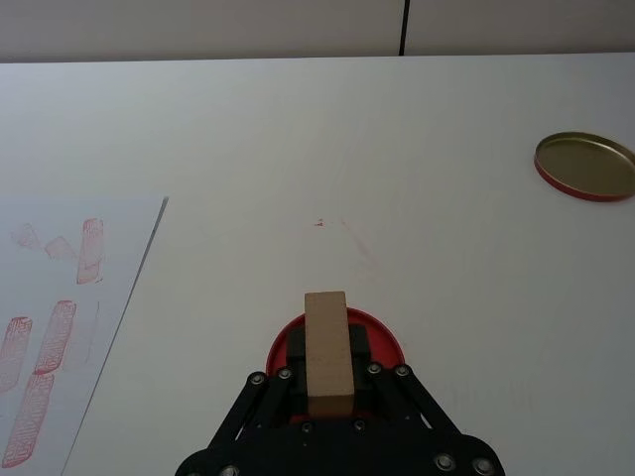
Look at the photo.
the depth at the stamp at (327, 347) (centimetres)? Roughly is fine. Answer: 16 cm.
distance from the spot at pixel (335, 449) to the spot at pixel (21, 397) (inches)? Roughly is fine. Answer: The distance is about 7 in.
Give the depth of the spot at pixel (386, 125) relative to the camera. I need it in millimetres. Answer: 301 mm, roughly.
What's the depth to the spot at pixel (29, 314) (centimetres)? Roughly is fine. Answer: About 22 cm from the camera.
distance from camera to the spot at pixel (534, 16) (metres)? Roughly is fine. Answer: Around 0.33 m.
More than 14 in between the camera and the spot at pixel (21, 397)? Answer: nope
